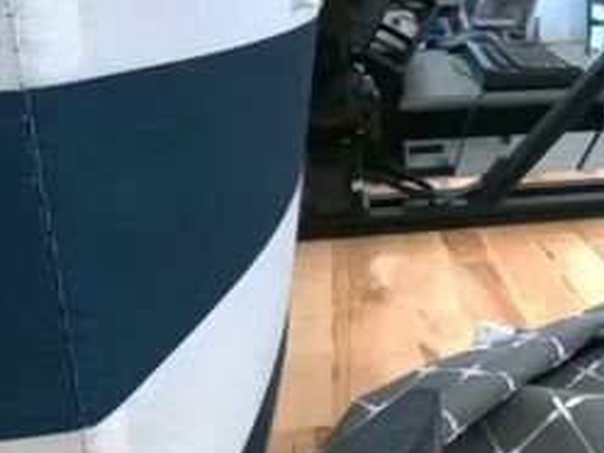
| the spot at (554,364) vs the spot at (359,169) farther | The spot at (359,169) |
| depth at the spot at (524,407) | 33.6cm |
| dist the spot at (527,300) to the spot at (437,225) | 19.6cm |
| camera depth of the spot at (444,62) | 130.2cm |
